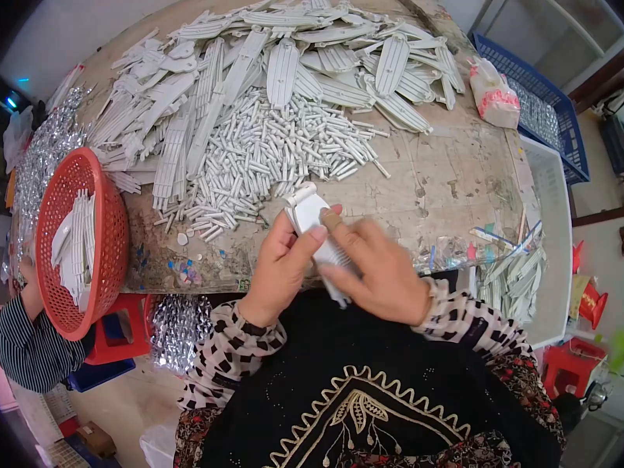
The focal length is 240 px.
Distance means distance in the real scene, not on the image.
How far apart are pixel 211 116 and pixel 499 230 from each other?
1.869 feet

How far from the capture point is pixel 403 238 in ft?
1.20

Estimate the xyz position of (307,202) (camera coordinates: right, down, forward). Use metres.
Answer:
(-0.005, -0.032, 0.245)

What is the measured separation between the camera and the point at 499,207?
14.17 inches

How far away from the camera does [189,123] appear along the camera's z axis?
38.3 cm

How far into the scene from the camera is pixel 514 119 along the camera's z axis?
1.092 ft

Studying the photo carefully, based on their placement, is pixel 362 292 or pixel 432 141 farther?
pixel 432 141

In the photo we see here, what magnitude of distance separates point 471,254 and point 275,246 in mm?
334

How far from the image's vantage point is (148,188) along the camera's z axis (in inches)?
16.79

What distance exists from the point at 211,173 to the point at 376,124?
0.31m

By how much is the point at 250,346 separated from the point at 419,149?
409mm

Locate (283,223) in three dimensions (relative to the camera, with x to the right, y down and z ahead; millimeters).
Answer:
(-30, -11, 255)

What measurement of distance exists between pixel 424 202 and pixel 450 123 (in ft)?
0.64

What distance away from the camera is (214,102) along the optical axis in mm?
351

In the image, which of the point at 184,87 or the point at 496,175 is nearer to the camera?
the point at 184,87

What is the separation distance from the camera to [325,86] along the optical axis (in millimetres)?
379

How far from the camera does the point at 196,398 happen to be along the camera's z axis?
0.23 m

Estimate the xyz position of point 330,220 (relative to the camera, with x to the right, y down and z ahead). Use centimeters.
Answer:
(1.9, -1.4, 24.3)

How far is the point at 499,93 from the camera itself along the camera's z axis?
11.99 inches

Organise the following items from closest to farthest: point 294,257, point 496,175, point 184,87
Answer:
point 294,257 < point 184,87 < point 496,175

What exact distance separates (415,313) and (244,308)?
19.2cm

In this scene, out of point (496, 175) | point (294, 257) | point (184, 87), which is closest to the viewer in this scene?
point (294, 257)
